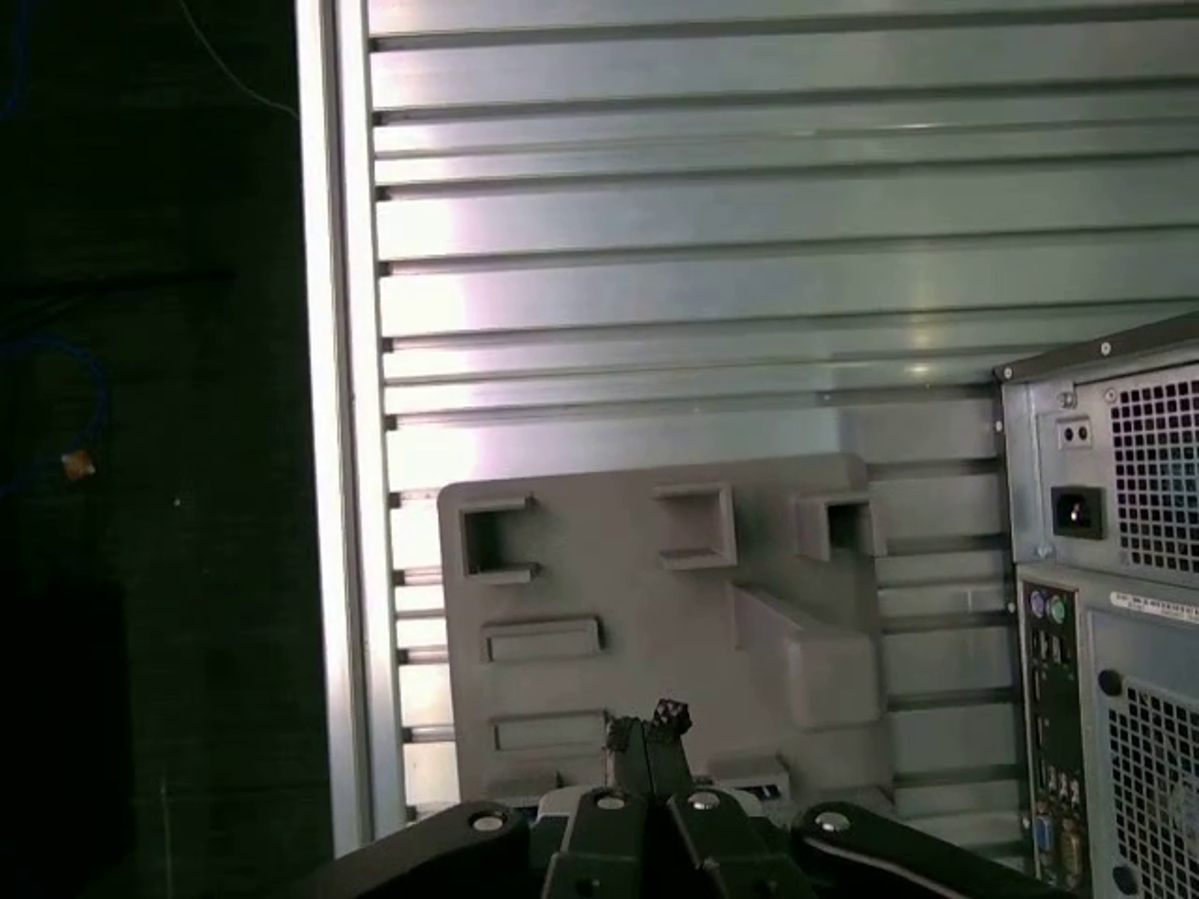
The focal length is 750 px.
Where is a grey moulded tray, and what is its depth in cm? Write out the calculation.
Pixel: (714, 589)
Endpoints: (451, 652), (877, 622)
Size in the image = sqrt((877 - 451)^2 + (652 - 622)^2) = 427 px
Real size ≈ 21.5 cm
Distance from the camera = focal length * real size / size in the image = 750 * 21.5 / 427 = 37.8 cm
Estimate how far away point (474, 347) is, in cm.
38.2
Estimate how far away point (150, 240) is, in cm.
123.4
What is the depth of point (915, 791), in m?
0.38
